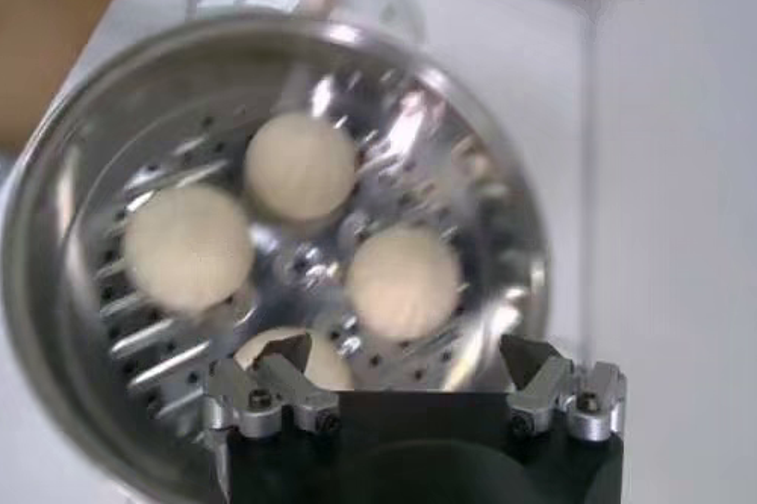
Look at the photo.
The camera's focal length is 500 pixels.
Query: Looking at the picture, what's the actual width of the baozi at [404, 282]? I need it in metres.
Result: approximately 0.077 metres
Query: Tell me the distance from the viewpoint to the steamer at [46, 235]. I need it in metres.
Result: approximately 0.267 metres
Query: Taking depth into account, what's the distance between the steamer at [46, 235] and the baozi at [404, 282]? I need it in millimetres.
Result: approximately 202 millimetres
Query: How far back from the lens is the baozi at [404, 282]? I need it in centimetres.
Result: approximately 30.5 centimetres
